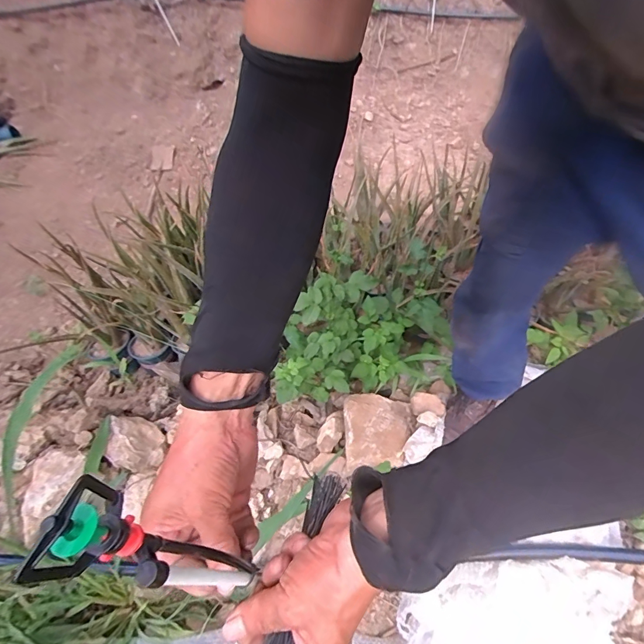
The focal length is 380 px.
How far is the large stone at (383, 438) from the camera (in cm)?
87.4
